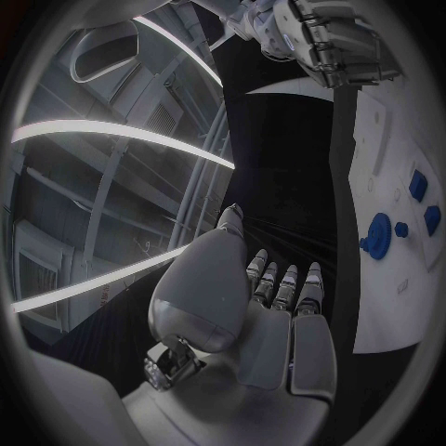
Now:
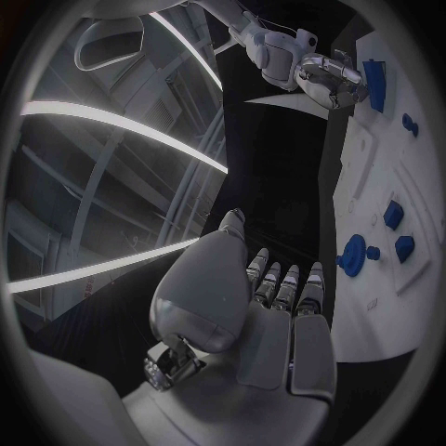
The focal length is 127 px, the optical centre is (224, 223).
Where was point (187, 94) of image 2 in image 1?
[187, 95]
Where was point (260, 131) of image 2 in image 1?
[264, 121]
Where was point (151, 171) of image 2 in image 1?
[158, 176]
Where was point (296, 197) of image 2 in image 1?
[307, 185]
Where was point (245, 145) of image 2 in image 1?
[251, 138]
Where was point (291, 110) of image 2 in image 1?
[294, 95]
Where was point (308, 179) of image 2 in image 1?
[318, 165]
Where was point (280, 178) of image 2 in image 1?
[288, 168]
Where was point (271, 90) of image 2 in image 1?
[271, 78]
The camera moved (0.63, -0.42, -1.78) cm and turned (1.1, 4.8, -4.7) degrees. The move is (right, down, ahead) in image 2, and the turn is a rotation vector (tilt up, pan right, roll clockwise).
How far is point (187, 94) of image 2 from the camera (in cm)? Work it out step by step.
Same point in image 1: (187, 95)
Lens distortion: too large to triangulate
Depth by eye ≈ 212.5 cm
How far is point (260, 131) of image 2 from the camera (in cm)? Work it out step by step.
Same point in image 1: (264, 121)
Lens distortion: too large to triangulate
Depth by eye ≈ 109.8 cm
